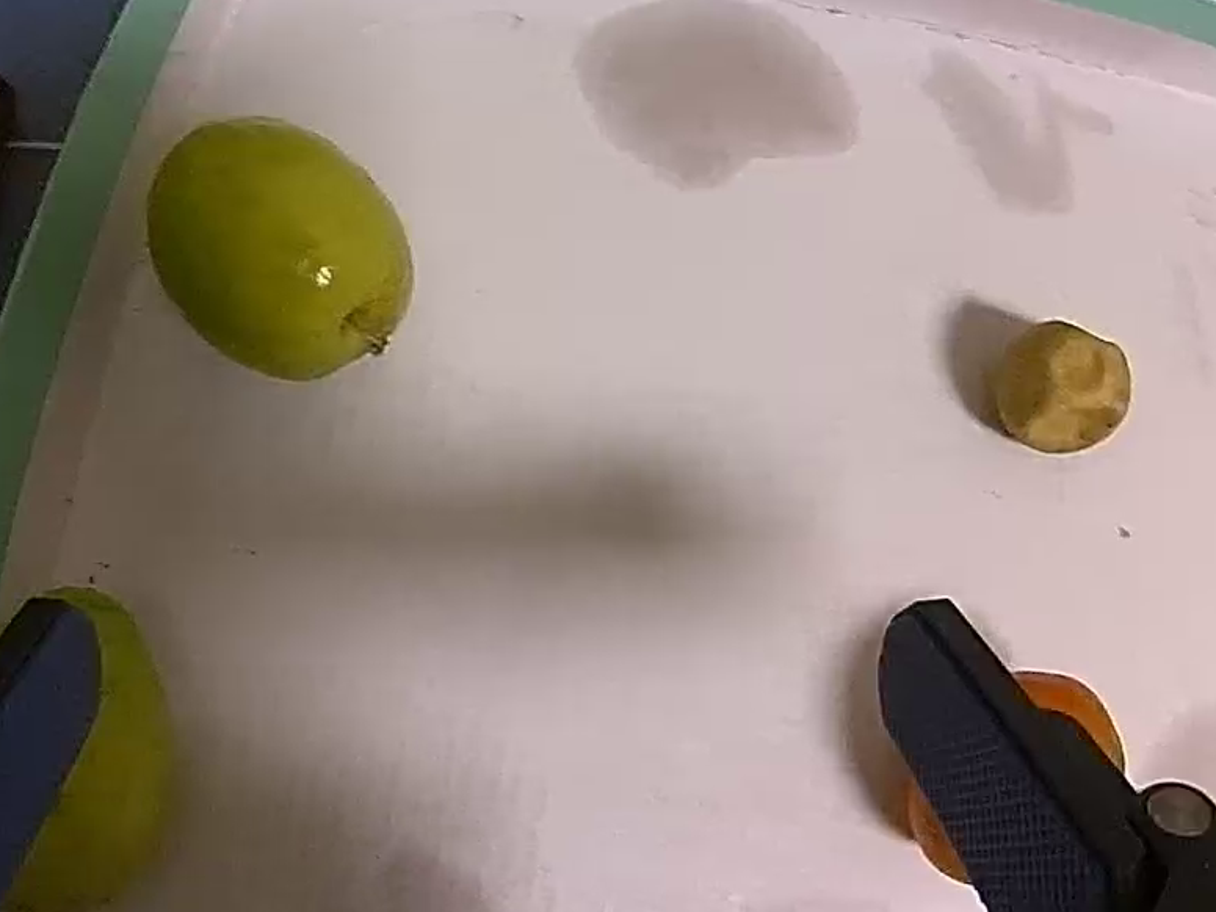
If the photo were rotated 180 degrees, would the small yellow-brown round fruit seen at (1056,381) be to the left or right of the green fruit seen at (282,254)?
left
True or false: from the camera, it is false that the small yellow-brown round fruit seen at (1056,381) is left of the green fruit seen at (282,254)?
true
